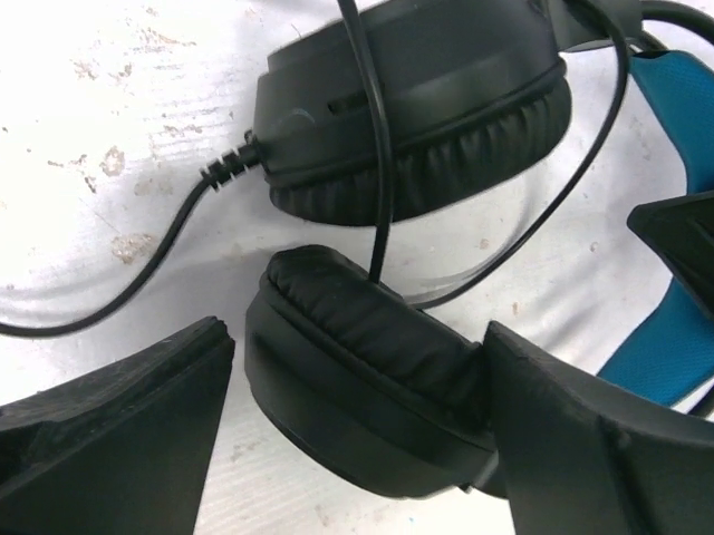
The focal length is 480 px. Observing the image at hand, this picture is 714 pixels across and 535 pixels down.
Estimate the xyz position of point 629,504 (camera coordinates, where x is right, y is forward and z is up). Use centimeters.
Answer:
(3.6, 6.2, -3.1)

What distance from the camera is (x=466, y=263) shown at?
0.243m

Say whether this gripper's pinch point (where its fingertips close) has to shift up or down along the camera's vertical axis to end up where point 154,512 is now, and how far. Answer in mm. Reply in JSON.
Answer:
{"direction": "down", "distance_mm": 32}

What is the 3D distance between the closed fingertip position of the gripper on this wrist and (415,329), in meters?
0.031

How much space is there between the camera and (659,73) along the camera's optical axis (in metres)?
0.182

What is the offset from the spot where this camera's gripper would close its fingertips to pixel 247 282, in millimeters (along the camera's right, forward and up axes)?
(-44, 54, 12)

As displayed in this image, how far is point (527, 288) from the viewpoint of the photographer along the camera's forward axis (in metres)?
0.260

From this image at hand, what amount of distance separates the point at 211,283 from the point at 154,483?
4.15 inches

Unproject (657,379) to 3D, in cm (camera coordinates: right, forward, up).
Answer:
(13.6, 21.2, -5.1)

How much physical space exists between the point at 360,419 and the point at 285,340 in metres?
0.028

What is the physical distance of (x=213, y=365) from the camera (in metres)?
0.135

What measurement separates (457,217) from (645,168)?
13.2 centimetres

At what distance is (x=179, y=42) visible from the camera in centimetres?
17.7

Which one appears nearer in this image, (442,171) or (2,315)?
(442,171)

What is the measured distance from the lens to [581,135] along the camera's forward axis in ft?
0.837

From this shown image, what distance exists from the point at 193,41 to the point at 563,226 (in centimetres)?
20.2

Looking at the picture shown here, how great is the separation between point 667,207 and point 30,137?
26.7 centimetres

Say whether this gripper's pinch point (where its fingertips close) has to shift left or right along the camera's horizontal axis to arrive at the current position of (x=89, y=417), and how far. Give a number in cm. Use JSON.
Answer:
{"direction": "left", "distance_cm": 4.2}

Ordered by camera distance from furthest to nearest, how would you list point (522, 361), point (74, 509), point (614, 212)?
point (614, 212), point (522, 361), point (74, 509)

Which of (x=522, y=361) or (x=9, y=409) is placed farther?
(x=522, y=361)

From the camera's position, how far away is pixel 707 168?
200 millimetres

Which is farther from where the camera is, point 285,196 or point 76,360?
point 76,360

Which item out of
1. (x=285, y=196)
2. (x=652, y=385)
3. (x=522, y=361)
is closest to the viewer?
(x=522, y=361)

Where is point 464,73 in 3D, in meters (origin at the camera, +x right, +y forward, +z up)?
(0.027, 0.120, 0.048)

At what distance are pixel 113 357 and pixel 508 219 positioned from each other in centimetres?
19.2

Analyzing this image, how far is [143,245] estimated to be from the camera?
18.5cm

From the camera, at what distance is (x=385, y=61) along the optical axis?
0.402 ft
